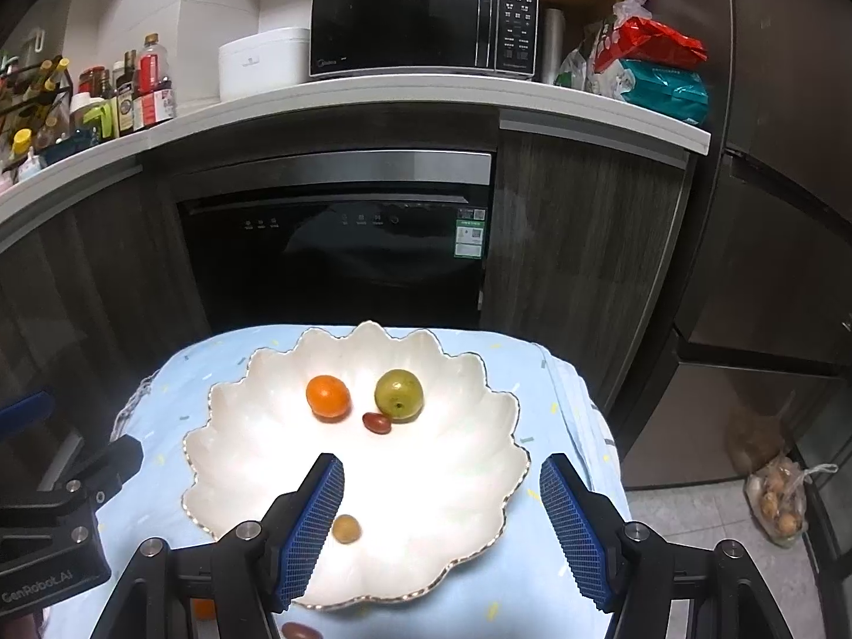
**Estimate, in the real 3D scene, the distance from the green fruit located at (399, 394) to the bowl located at (431, 487). [inches]**
3.6 inches.

**how wide is the green fruit, more than 1 inch?**
Yep.

**Say the depth of the bowl located at (431, 487). [inches]**
11.8 inches.

